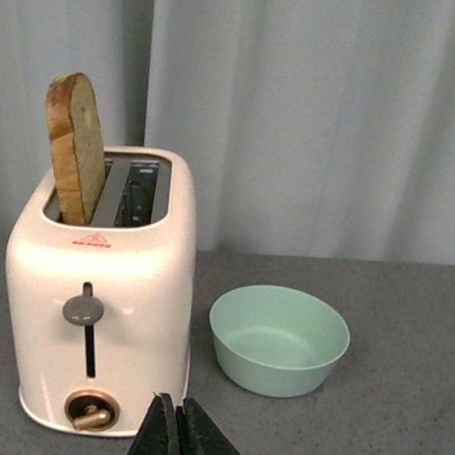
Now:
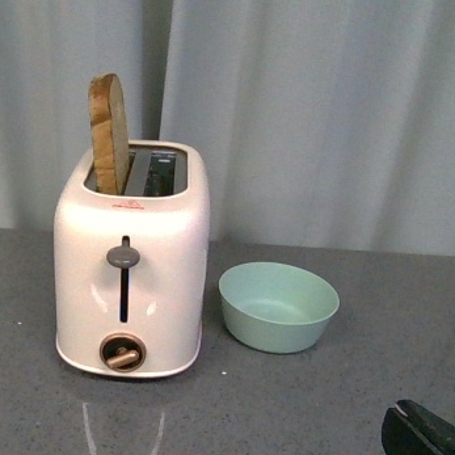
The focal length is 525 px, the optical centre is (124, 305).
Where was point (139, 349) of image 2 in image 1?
[111, 407]
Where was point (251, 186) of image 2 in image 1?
[249, 191]
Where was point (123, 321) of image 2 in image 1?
[91, 377]
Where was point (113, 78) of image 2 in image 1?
[78, 78]
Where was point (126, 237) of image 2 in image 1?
[88, 285]
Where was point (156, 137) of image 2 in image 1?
[140, 136]
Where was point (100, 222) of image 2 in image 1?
[58, 263]
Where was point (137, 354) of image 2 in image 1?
[107, 414]
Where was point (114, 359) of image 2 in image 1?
[82, 420]
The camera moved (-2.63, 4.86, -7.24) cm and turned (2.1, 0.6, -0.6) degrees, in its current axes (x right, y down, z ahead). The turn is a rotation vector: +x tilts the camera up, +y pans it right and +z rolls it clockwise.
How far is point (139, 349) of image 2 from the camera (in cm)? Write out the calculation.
Same point in image 1: (111, 407)
Lens distortion: small
With the camera's turn undone = (111, 407) rotated by (-2.1, -0.6, 0.6) degrees = (104, 427)
Disparity in y = 427 - 349 = 78 px
Pixels from centre = 427 - 305 = 122 px
Depth = (focal length * move down - pixels from centre * move ahead) / disparity = (525 * 4.86 - 122 * (-7.24)) / 78 = (2551.5 - (-883.28)) / 78 = 3434.78 / 78 = 44.0 cm
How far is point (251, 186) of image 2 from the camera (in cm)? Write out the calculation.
Same point in image 1: (249, 191)
Lens distortion: small
With the camera's turn undone = (249, 191) rotated by (-2.1, -0.6, 0.6) degrees = (243, 213)
Disparity in y = 213 - 186 = 27 px
Pixels from centre = 213 - 305 = -92 px
Depth = (focal length * move down - pixels from centre * move ahead) / disparity = (525 * 4.86 - (-92) * (-7.24)) / 27 = (2551.5 - 666.08) / 27 = 1885.42 / 27 = 69.8 cm
